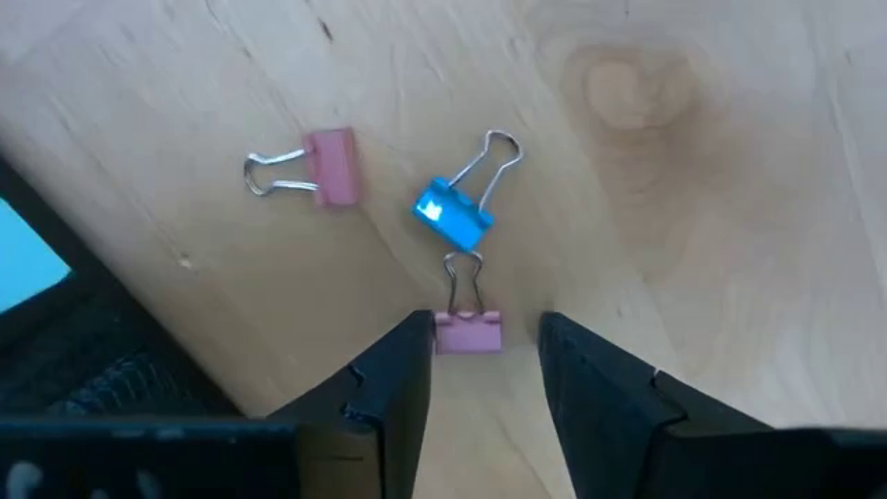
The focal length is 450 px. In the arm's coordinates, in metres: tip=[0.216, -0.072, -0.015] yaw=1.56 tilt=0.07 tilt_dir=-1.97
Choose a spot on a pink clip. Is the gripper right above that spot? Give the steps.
Pink clip: pixel (469, 329)
Where the gripper would land: (488, 332)
Offset right in the picture ≈ -0.005 m
Offset up in the picture ≈ 0.005 m
Picture right, in the arm's axes = (cos(yaw), sin(yaw)) = (cos(1.56), sin(1.56)) = (0.011, 1.000)
Picture up, in the arm's axes = (-sin(yaw), cos(yaw)) = (-1.000, 0.011)
Move = offset right * picture right + offset up * picture up = -0.005 * (0.011, 1.000) + 0.005 * (-1.000, 0.011) = (-0.005, -0.005) m
New position = tip + move = (0.216, -0.072) + (-0.005, -0.005) = (0.211, -0.077) m
Length of the move = sqrt((-0.005)^2 + (-0.005)^2) = 0.007 m
Lined up (within 0.02 m)? 0.007 < 0.02, so yes
